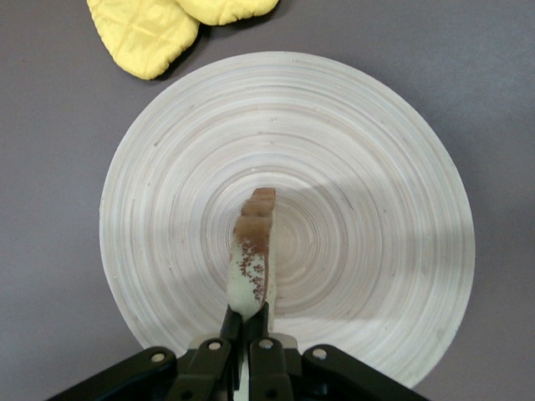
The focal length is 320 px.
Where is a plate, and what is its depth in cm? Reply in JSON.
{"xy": [367, 167], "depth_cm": 24.2}
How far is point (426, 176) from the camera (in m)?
0.22
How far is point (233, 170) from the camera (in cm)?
27.6
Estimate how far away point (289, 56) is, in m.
0.23
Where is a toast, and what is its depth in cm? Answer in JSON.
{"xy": [253, 260], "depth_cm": 14.7}
